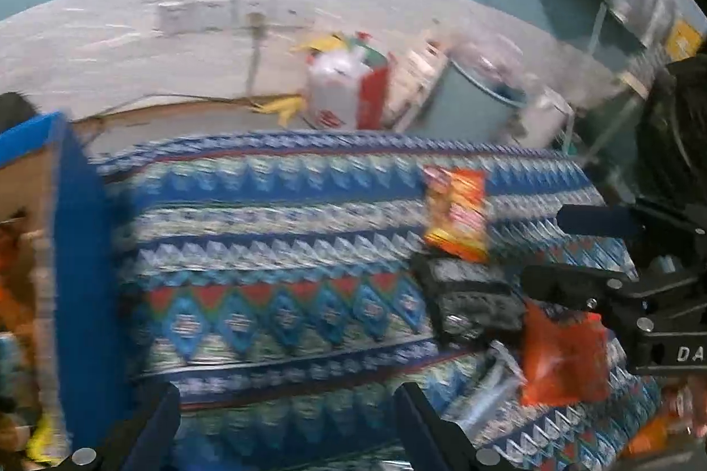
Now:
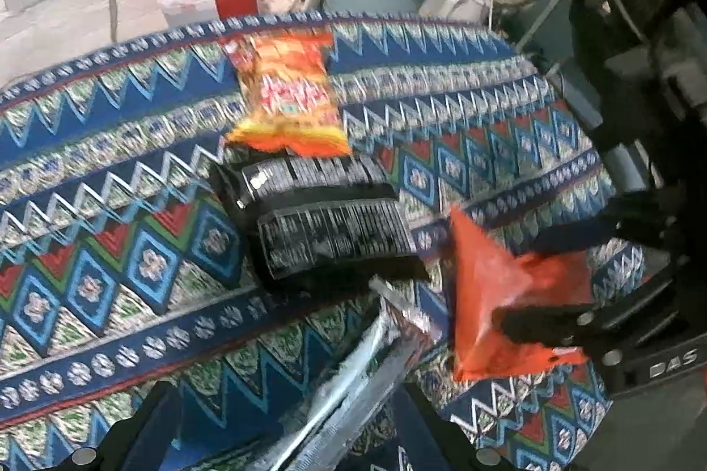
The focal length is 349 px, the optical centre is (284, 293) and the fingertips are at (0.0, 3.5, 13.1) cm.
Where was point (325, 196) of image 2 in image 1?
[478, 288]
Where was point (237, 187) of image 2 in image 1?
[430, 272]
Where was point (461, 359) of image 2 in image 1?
[526, 391]
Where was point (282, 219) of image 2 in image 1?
[457, 298]
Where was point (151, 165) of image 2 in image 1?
[369, 240]
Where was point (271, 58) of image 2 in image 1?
[459, 191]
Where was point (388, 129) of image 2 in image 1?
[505, 244]
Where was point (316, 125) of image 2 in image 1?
[475, 241]
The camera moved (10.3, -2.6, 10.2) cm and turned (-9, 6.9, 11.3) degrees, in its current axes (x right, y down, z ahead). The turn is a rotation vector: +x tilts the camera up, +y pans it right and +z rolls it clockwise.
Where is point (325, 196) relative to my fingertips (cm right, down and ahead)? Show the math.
Match in image 1: (478, 288)
Lens distortion: too large to triangulate
Depth ≈ 17.1 cm
Right of the camera = (x − centre x) × depth / focal length = (325 − 284) × 17.1 / 349 = 2.0 cm
Down from the camera = (y − centre y) × depth / focal length = (196 − 293) × 17.1 / 349 = -4.8 cm
From the fingertips = (right, down, depth) − fingertips = (2.0, -4.8, 17.1) − (0.0, 3.5, 13.1) = (2.0, -8.3, 4.0) cm
Between the fingers? no
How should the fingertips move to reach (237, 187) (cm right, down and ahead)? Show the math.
Match in image 1: (430, 272)
Lens distortion: too large to triangulate
Depth ≈ 17.8 cm
Right of the camera ≈ -2.5 cm
Down from the camera ≈ -5.7 cm
From the fingertips = (right, down, depth) − fingertips = (-2.5, -5.7, 17.8) − (0.0, 3.5, 13.1) = (-2.5, -9.2, 4.7) cm
Between the fingers? no
